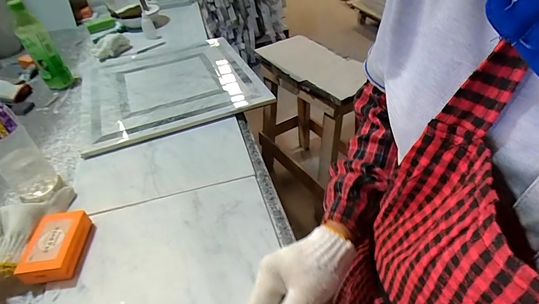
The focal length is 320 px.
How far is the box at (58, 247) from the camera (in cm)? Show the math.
Edge pixels: (67, 211), (38, 283)
Physical size ≈ 10.8 cm
Size in the image = √((67 − 38)² + (283 − 211)²) = 78 px
Depth = focal length × physical size / size in the image = 320 × 10.8 / 78 = 44.3 cm
